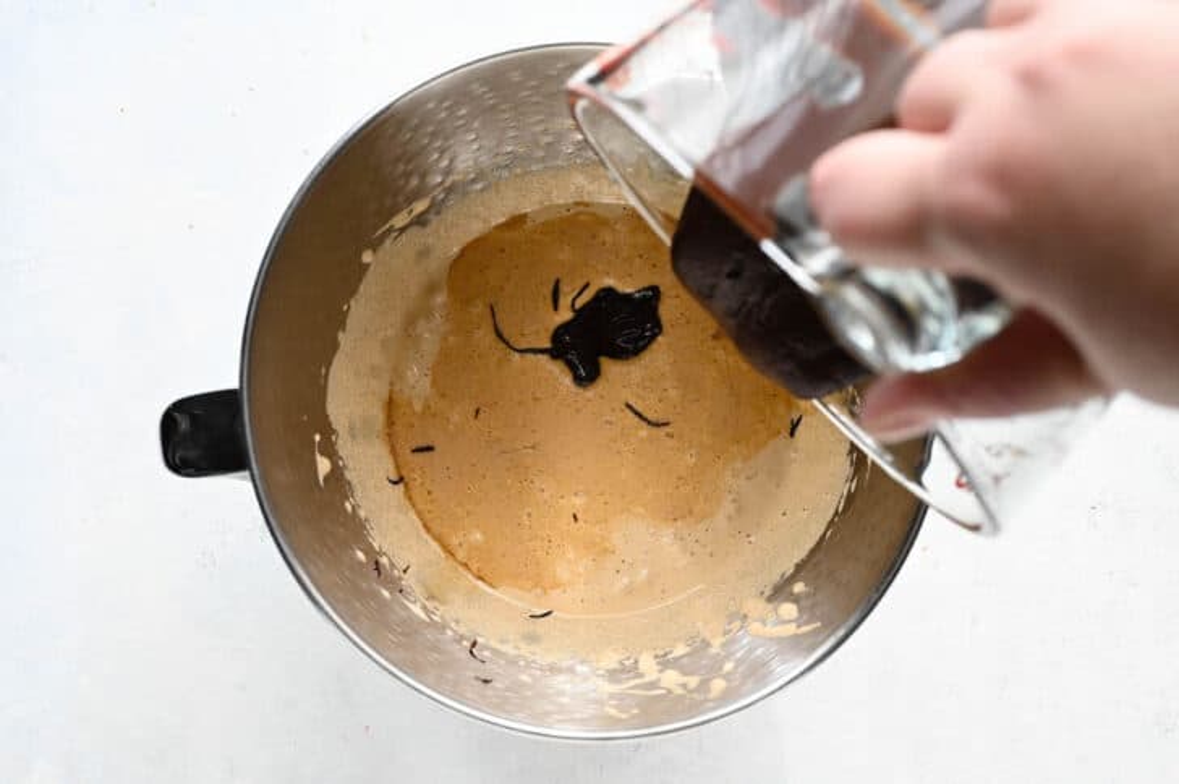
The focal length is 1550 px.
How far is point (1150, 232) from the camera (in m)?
0.309
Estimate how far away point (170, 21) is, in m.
0.588
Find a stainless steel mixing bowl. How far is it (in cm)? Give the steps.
Position in the image: (292, 413)
Endpoints: (298, 193), (706, 718)
Apparent size = √((706 − 298)² + (718 − 193)²) = 665 px
Real size ≈ 22.0 cm
Depth = focal length × real size ÷ apparent size = 1550 × 22.0 ÷ 665 = 51.3 cm
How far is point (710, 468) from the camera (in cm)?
58.1
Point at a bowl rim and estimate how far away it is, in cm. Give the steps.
Position in the image: (366, 645)
Endpoints: (279, 222), (706, 723)
Apparent size = √((706 − 279)² + (723 − 222)²) = 658 px
Real size ≈ 20.2 cm
Depth = focal length × real size ÷ apparent size = 1550 × 20.2 ÷ 658 = 47.6 cm
